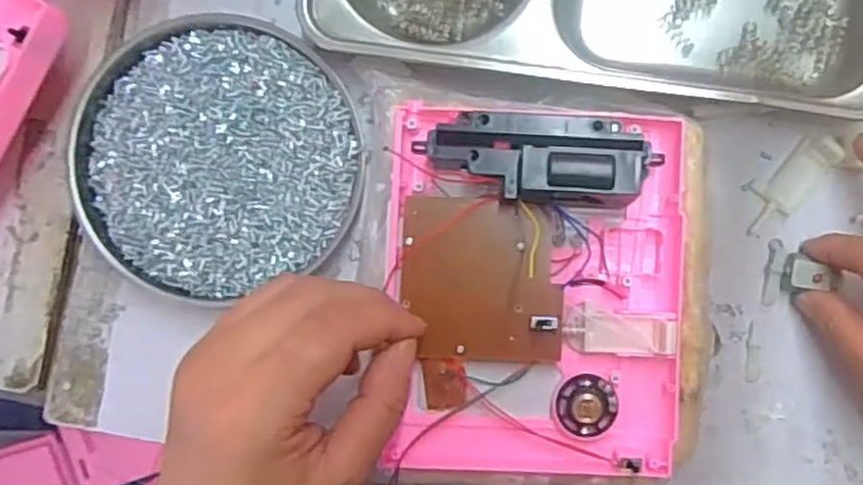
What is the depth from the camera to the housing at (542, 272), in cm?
31.8
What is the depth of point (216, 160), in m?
0.335
